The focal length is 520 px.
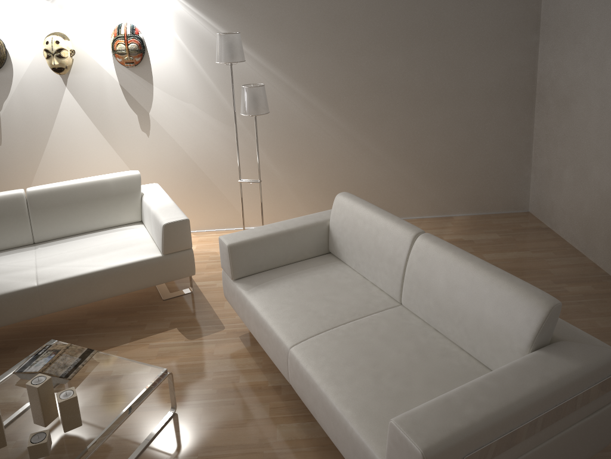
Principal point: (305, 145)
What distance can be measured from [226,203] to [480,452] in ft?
10.4

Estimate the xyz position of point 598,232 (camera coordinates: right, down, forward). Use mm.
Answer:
(2001, 590, 3572)

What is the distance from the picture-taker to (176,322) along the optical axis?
124 inches

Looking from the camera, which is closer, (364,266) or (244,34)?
(364,266)

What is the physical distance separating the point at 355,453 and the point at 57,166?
3445mm

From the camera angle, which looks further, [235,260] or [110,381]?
[235,260]

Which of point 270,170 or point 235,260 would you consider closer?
point 235,260

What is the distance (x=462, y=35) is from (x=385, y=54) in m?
0.64

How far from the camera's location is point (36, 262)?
3137 mm

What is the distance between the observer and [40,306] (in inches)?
115

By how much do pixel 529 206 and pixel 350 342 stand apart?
9.68 feet

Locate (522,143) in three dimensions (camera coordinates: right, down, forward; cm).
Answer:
(185, -2, 444)

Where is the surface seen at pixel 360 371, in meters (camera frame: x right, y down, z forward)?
(0.22, 0.88, 2.05)

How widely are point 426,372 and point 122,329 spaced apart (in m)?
1.91

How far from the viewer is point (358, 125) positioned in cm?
433

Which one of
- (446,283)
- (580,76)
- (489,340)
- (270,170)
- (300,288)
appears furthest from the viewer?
(270,170)

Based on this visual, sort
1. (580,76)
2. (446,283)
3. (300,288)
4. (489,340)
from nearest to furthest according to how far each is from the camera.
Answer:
(489,340) < (446,283) < (300,288) < (580,76)

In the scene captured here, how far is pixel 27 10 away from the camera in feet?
13.1

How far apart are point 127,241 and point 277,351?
147 centimetres

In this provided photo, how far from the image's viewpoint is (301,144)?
14.3 ft

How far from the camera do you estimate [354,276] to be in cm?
279

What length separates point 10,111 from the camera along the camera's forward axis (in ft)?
13.7

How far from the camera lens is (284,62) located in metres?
4.17
